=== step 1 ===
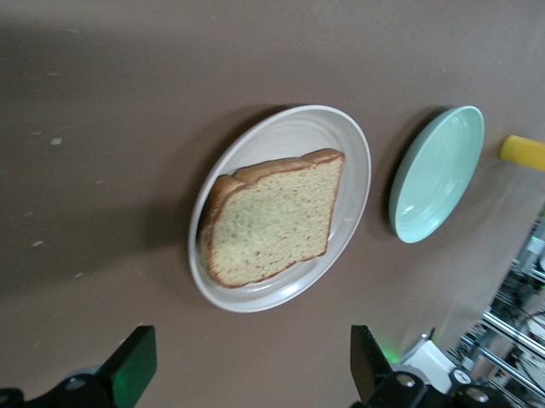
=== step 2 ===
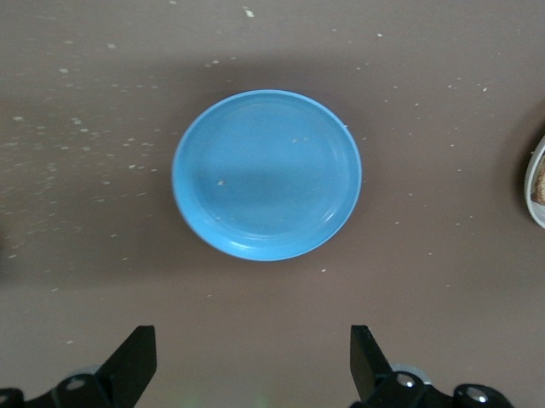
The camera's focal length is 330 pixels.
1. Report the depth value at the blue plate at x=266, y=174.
36.3 cm
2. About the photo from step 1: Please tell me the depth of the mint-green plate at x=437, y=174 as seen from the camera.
48.0 cm
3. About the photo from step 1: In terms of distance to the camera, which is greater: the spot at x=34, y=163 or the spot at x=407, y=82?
The spot at x=407, y=82
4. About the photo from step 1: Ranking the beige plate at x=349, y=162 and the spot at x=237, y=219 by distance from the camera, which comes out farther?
The beige plate at x=349, y=162
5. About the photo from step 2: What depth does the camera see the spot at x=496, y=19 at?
30.9 cm
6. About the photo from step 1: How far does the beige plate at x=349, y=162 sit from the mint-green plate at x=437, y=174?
22.2 cm
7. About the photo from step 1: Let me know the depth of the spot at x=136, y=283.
25.2 cm
